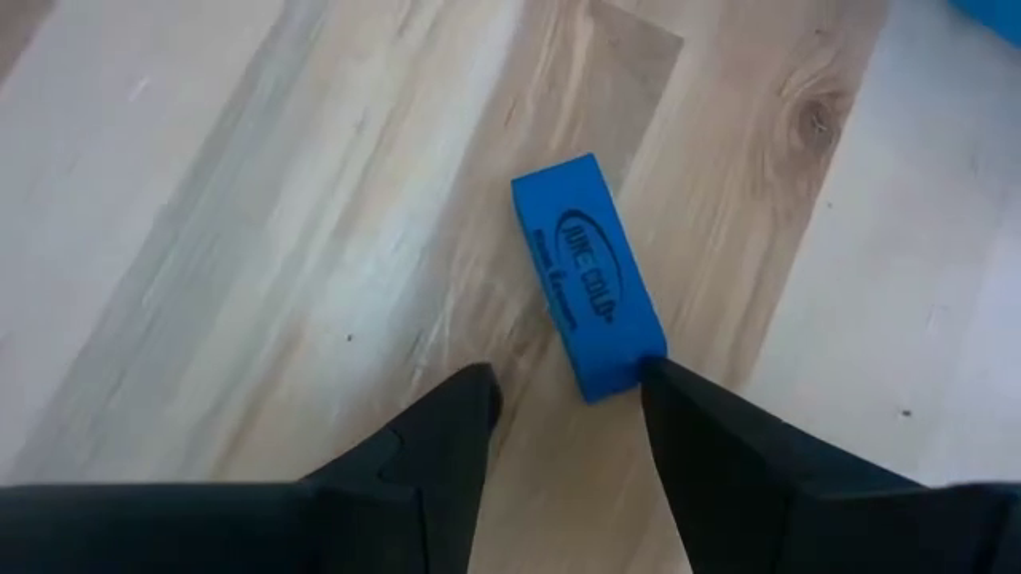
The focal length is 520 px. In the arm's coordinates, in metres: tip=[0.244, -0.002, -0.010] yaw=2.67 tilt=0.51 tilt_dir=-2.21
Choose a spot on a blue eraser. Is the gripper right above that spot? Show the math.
Blue eraser: pixel (597, 295)
Going straight down, the gripper lands at: (563, 382)
Error right in the picture ≈ 0.006 m
Error up in the picture ≈ 0.017 m
Picture right, in the arm's axes = (cos(yaw), sin(yaw)) = (cos(2.67), sin(2.67)) = (-0.891, 0.454)
Picture up, in the arm's axes = (-sin(yaw), cos(yaw)) = (-0.454, -0.891)
Move = error right × picture right + error up × picture up = 0.006 × (-0.891, 0.454) + 0.017 × (-0.454, -0.891) = (-0.013, -0.012) m
Target = tip + move = (0.244, -0.002) + (-0.013, -0.012) = (0.231, -0.014) m
Length of the move = √((-0.013)² + (-0.012)²) = 0.018 m
Lined up (within 0.02 m)? 0.018 < 0.02, so yes
